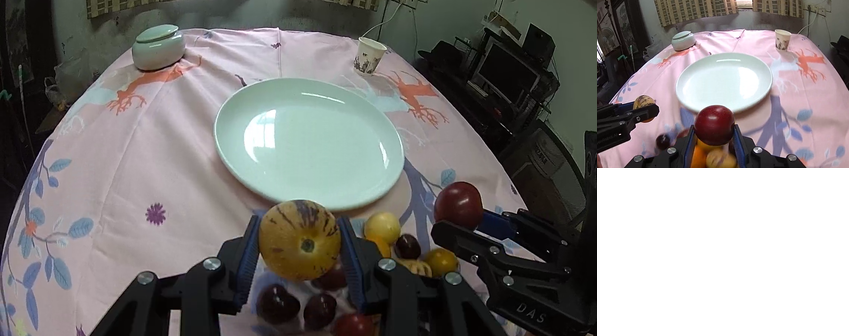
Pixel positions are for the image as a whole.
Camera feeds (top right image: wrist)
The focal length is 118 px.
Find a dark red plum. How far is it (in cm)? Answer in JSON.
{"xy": [714, 125], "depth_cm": 10.7}
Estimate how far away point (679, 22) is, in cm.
115.7
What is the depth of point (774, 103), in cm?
24.3
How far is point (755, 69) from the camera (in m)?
0.326
